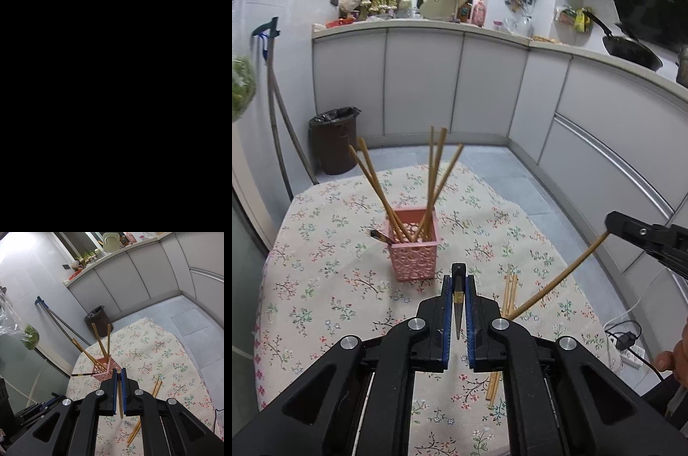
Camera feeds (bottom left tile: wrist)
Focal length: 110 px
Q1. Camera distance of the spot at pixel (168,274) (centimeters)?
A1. Close to 90.1 cm.

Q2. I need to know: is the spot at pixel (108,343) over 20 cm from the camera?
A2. yes

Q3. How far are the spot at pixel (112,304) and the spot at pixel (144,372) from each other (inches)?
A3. That's roughly 42.4 in.

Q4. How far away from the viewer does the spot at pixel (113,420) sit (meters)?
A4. Around 0.287 m.

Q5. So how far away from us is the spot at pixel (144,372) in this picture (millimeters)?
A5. It's roughly 361 mm from the lens.

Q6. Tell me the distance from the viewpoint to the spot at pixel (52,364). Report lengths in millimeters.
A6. Close to 566 mm.

